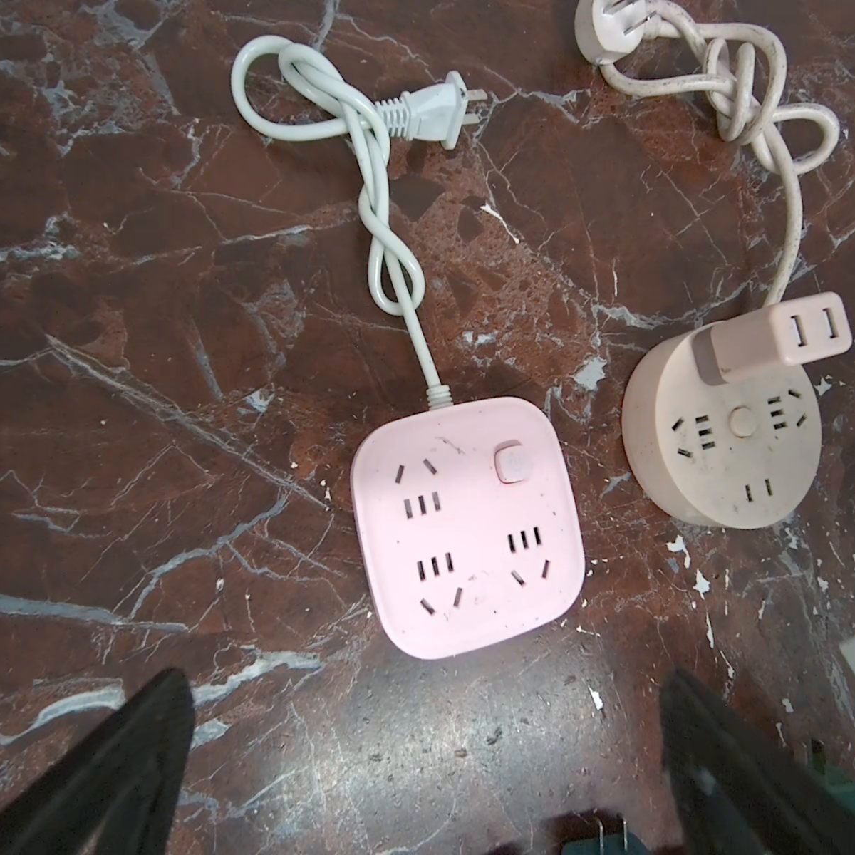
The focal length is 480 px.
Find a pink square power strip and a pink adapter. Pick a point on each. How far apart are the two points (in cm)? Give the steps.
Pink square power strip: at (466, 526), depth: about 21.1 cm
Pink adapter: at (776, 344), depth: about 20.2 cm
Difference across the image: about 14.9 cm
Depth difference = 21.1 - 20.2 = 0.9 cm
Distance = sqrt(difference across the image^2 + depth difference^2) = sqrt(14.9^2 + 0.9^2) = 14.9 cm
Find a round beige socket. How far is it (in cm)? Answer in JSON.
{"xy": [721, 437], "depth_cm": 24.4}
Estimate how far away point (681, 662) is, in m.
0.258
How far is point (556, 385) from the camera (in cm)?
26.0
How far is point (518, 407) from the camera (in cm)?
22.2
